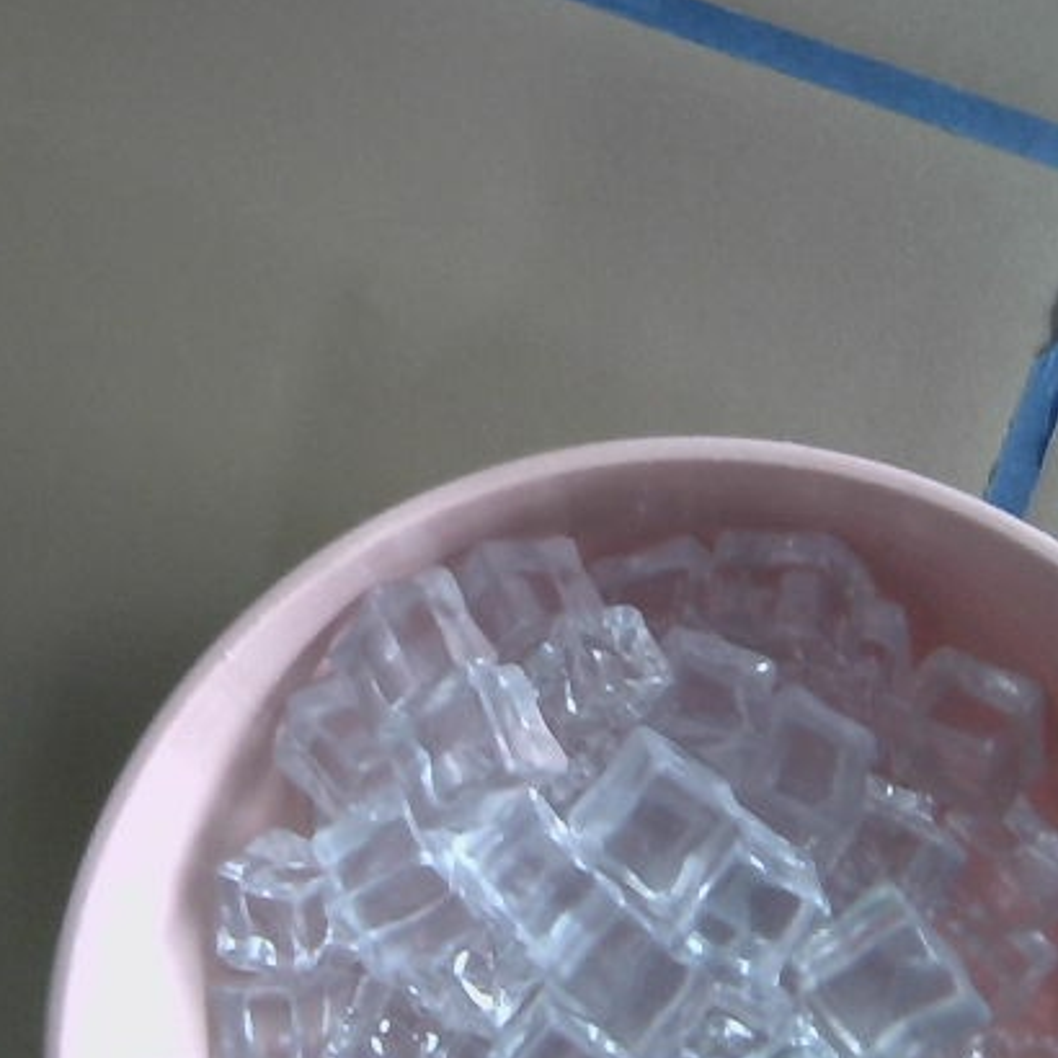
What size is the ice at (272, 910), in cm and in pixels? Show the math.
Real size: about 2.6 cm
Edges: (272, 832), (272, 971)
Apparent size = 971 - 832 = 139 px
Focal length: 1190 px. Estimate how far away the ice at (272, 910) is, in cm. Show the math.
Depth = focal length * real size / apparent size = 1190 * 2.6 / 139 = 22.3 cm
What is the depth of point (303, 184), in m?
0.289
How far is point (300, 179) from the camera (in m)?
0.289
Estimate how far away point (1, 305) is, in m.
0.293
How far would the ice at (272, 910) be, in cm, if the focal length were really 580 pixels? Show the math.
Depth = focal length * real size / apparent size = 580 * 2.6 / 139 = 10.8 cm
